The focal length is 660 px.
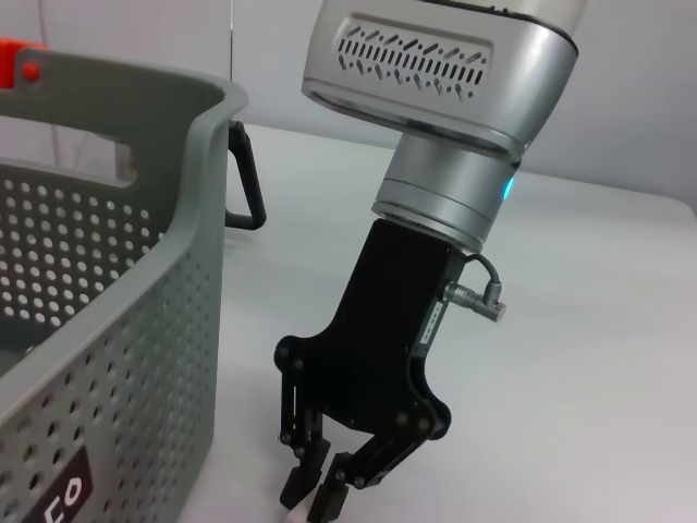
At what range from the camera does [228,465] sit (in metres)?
0.35

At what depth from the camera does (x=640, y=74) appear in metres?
0.77

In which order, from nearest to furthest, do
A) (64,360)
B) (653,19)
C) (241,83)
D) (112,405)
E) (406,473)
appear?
1. (64,360)
2. (112,405)
3. (406,473)
4. (653,19)
5. (241,83)

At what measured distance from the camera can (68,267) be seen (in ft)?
1.21

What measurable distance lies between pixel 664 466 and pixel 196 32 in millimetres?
737

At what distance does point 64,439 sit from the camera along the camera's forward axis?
193 millimetres

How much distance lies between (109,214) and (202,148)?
0.13 metres

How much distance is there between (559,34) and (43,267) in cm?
29.1

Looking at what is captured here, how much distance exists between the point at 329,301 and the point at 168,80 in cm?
24.6

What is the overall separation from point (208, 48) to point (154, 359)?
2.337 feet

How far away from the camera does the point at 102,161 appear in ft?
1.72

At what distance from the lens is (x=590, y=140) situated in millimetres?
817

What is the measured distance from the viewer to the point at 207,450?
348 millimetres

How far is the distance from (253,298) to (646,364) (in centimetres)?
29.1

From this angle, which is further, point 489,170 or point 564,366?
point 564,366

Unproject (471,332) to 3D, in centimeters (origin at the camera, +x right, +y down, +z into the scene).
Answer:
(9.6, 5.0, 49.4)

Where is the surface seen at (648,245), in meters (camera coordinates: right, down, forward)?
(0.308, -0.021, 0.672)

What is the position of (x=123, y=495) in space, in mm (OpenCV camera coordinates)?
(-78, 82, 239)

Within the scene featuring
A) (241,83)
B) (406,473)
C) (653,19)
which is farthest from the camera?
(241,83)

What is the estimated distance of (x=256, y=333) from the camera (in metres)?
0.46

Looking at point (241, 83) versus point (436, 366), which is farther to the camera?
point (241, 83)

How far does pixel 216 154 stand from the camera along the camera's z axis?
0.837 feet

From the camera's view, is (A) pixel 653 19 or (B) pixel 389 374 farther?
(A) pixel 653 19
